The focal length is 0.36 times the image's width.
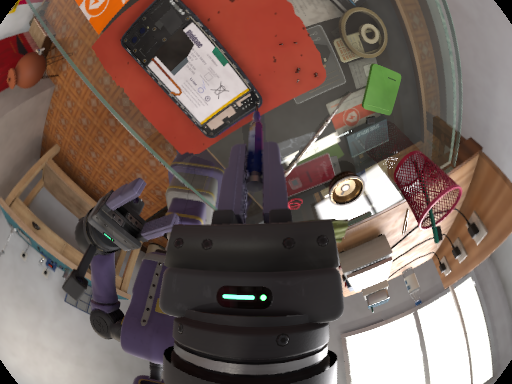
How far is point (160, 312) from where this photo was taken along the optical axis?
1.143 feet

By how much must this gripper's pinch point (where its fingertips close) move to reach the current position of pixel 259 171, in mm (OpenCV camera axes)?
(2, 16, -16)

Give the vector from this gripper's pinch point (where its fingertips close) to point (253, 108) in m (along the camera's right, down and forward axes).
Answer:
(-0.002, -0.057, 0.049)

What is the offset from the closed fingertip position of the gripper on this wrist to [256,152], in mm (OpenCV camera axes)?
(0, 3, -9)

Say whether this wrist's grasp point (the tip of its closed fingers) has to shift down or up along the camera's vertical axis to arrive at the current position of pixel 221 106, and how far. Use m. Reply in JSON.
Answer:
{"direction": "up", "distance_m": 0.059}

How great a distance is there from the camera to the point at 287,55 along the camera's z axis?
0.143 meters

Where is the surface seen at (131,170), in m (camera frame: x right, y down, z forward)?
(-1.065, -0.184, 1.322)

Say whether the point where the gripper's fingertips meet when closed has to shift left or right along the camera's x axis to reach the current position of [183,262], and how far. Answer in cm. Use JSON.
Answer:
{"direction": "left", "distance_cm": 2.8}

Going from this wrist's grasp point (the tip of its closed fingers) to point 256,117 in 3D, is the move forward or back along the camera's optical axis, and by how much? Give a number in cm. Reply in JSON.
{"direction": "forward", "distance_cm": 2.1}

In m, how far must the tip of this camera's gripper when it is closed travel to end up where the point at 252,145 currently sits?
0.006

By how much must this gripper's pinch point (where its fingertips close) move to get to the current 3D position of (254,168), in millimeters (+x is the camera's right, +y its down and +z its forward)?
(-1, 14, -17)

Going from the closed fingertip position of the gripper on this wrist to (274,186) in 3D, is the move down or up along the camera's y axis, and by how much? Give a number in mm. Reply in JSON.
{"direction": "down", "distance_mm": 25}

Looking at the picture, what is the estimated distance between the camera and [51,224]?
3.589 ft

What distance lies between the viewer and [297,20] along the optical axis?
11.7 cm

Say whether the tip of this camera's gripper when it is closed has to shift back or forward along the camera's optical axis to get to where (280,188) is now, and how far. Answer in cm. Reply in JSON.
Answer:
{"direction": "back", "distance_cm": 3.3}

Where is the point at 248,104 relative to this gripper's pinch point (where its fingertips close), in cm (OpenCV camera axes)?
(-0.7, -6.1, 4.6)

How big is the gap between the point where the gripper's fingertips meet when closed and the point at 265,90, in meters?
0.087

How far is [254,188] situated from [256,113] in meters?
0.080

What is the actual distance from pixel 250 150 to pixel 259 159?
0.44 inches
